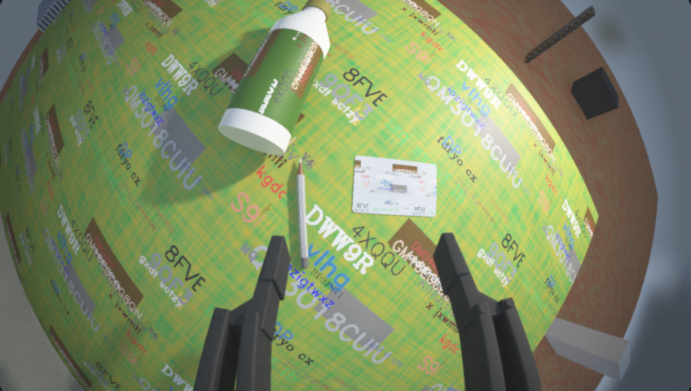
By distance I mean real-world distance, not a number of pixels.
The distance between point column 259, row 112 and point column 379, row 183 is 13 centimeters.
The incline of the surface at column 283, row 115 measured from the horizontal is 51 deg.
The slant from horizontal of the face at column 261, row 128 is 26 deg.
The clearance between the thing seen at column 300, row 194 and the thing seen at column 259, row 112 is 2 centimeters.
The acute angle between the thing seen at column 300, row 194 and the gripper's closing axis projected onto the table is 88 deg.
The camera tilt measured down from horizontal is 81 deg.
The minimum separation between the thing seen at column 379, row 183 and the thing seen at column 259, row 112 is 6 centimeters.
